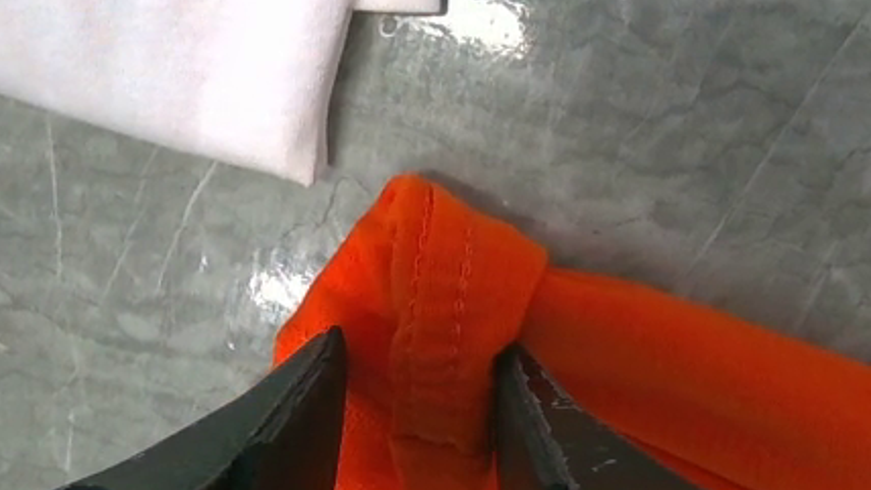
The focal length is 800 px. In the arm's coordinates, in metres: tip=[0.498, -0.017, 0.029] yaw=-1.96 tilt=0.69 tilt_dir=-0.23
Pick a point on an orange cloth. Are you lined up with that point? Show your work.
Orange cloth: at (762, 417)
Spot straight below the gripper: (417, 355)
Error right in the image ≈ 0.063 m
Error up in the image ≈ -0.008 m
Image right, in the arm's axes = (cos(yaw), sin(yaw)) = (cos(-1.96), sin(-1.96)) = (-0.379, -0.925)
Image up, in the arm's axes = (-sin(yaw), cos(yaw)) = (0.925, -0.379)
Move = error right · image right + error up · image up = 0.063 · (-0.379, -0.925) + (-0.008) · (0.925, -0.379) = (-0.031, -0.055) m
Goal = tip + move = (0.498, -0.017) + (-0.031, -0.055) = (0.467, -0.072) m
Distance to move = √((-0.031)² + (-0.055)²) = 0.063 m
Lined up (within 0.02 m)? 0.063 ≥ 0.02, so no
